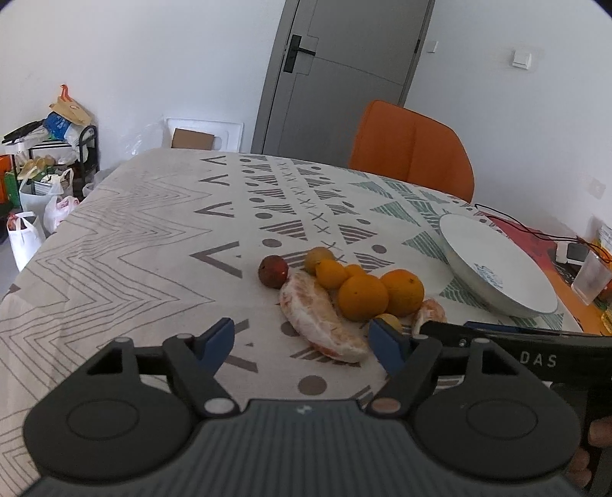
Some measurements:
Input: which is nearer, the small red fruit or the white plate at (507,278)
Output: small red fruit
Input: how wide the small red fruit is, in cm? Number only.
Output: 2.3
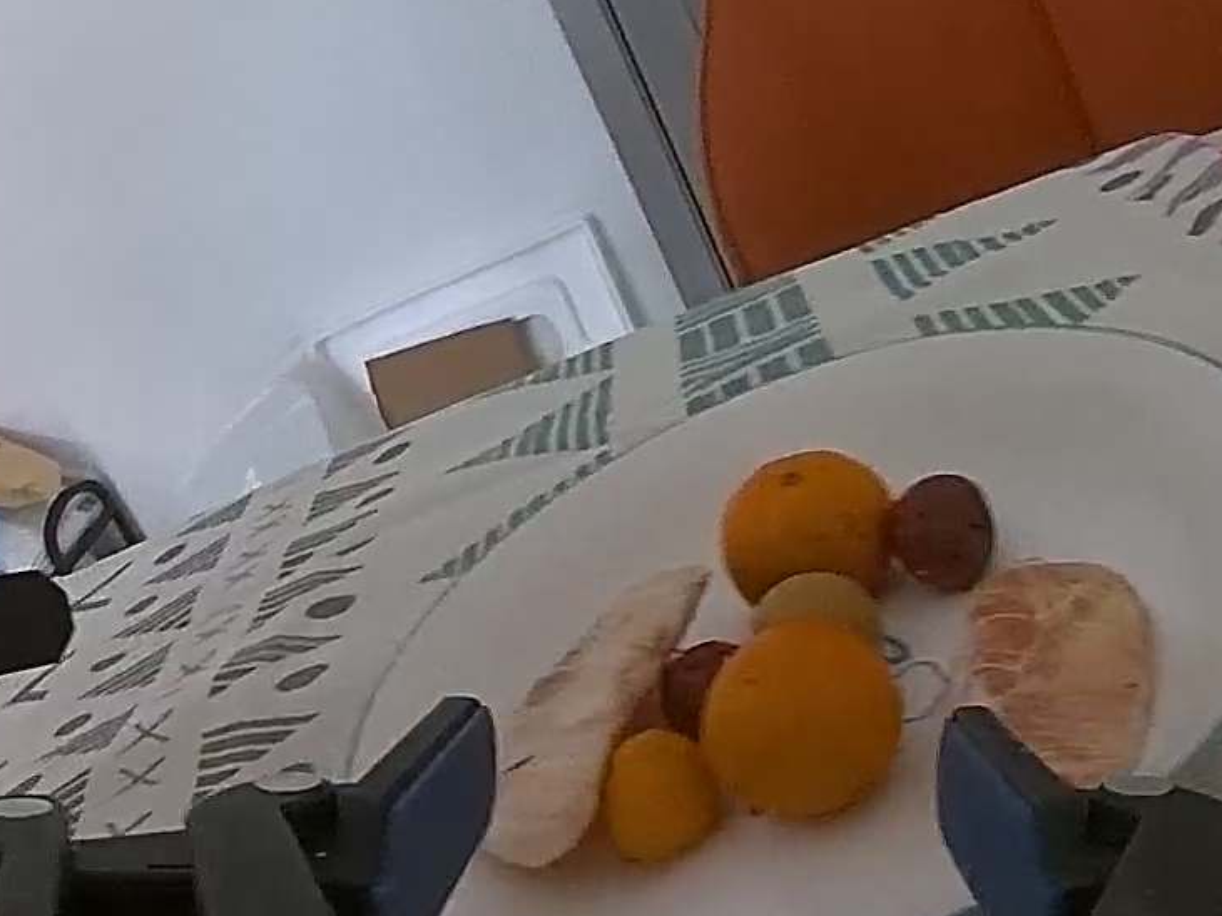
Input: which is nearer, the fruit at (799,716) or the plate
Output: fruit
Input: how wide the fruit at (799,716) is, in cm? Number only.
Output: 3.7
